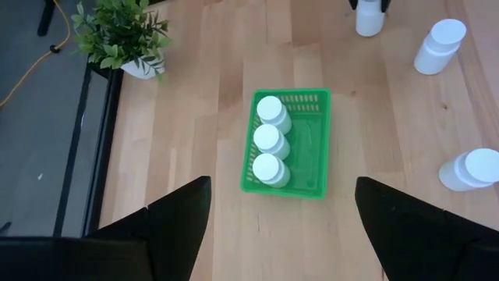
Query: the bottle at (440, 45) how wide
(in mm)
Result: Best guess: 41 millimetres.
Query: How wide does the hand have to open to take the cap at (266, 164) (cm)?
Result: Just about 3.4 centimetres.
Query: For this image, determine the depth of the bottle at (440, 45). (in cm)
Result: Looks like 30.9 centimetres.
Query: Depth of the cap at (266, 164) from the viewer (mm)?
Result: It's roughly 331 millimetres from the lens.
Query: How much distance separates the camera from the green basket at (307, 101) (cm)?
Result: Around 37.6 centimetres.
